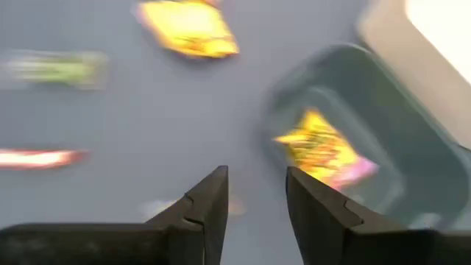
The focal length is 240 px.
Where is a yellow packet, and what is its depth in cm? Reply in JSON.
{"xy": [185, 23], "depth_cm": 21.7}
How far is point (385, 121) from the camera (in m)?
0.211
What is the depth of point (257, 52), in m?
0.244
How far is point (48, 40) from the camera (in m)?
0.229
